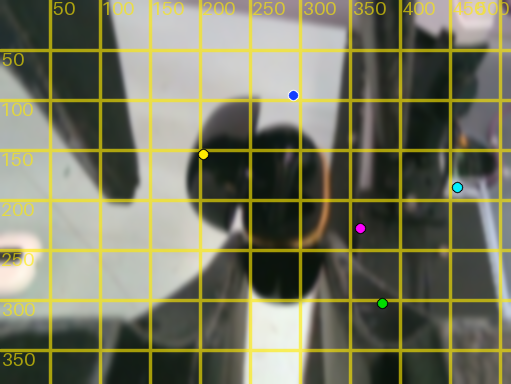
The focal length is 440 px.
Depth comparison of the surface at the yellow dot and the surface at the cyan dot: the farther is the surface at the cyan dot.
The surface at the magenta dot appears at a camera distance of 391 millimetres.
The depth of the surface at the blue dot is 527 millimetres.
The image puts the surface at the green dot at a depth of 86 millimetres.
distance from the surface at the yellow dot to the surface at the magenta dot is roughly 304 millimetres
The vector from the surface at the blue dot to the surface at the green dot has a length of 463 millimetres.
